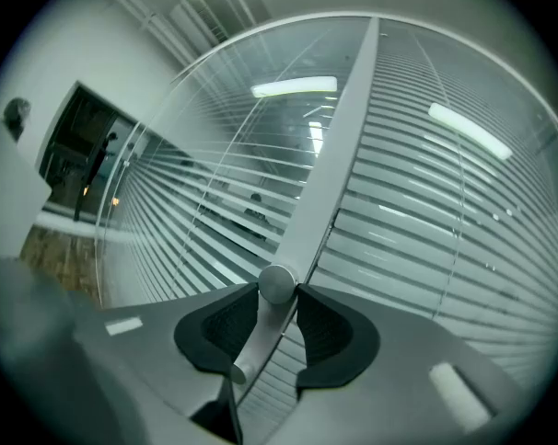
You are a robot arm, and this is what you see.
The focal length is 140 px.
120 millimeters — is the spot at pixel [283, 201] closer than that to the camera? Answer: No
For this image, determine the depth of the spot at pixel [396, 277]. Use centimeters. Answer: 10 centimeters
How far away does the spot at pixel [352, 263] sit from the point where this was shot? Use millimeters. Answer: 116 millimeters
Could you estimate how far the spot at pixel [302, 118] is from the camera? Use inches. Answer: 7 inches
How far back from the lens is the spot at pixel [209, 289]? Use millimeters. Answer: 174 millimeters
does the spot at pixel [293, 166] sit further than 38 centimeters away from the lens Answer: No
